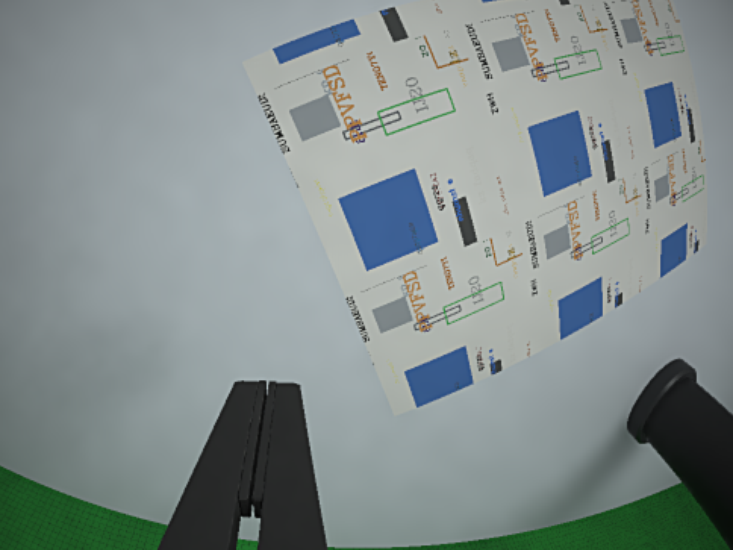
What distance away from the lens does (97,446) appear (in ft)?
0.647

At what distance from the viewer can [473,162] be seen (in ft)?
0.564

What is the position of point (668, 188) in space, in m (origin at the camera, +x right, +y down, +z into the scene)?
(0.216, -0.058, 0.201)

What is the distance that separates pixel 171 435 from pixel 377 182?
0.197 meters

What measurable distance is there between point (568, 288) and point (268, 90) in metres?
0.199

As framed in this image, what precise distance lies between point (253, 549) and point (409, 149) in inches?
19.48

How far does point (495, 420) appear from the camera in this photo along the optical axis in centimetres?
24.0

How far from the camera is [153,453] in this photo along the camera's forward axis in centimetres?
20.5

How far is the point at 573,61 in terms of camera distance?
16.1 cm

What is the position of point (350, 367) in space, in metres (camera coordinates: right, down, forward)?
(-0.008, 0.051, 0.202)

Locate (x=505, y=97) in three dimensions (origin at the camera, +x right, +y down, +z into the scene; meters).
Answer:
(0.071, -0.086, 0.163)

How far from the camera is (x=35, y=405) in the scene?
17.8cm

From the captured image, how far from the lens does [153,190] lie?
0.490 ft

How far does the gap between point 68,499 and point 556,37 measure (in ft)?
2.216

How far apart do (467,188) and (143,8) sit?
177 mm

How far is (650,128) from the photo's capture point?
0.183m

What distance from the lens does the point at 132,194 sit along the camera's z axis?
148 millimetres
